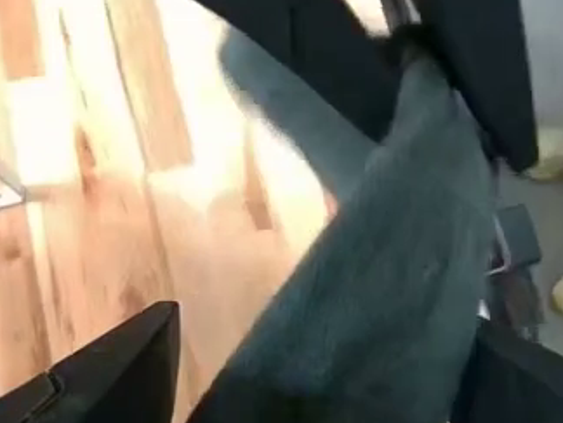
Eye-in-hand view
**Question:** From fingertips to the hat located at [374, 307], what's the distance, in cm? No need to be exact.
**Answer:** My estimate: 3 centimetres.

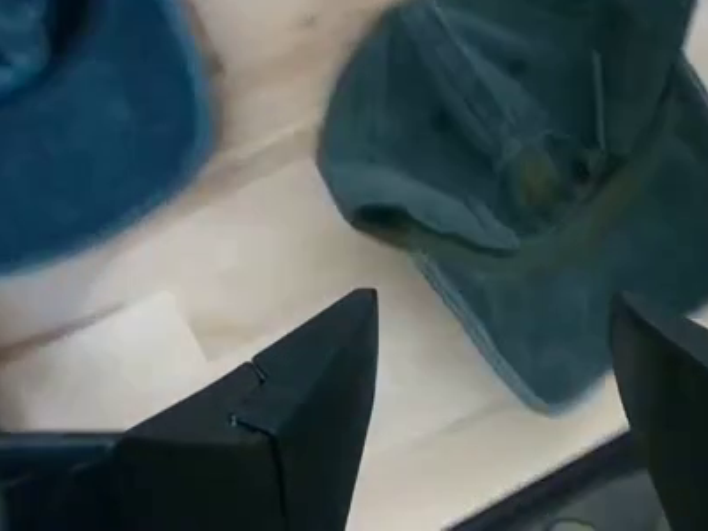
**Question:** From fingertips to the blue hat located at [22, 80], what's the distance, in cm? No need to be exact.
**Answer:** My estimate: 27 centimetres.

